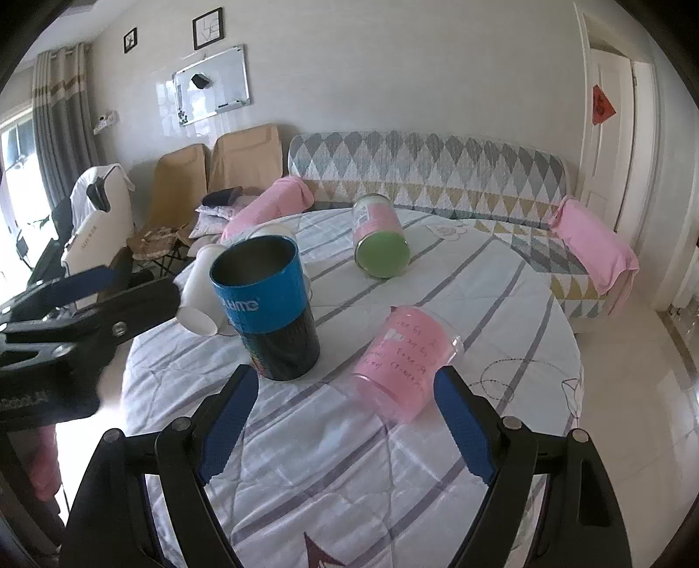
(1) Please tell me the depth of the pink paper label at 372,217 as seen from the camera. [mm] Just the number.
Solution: 314
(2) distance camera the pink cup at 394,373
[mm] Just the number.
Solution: 161
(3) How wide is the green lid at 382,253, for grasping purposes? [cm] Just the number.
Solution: 6.3
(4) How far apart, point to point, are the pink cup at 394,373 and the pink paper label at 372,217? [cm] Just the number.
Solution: 21.0
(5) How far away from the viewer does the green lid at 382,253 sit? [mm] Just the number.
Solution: 301
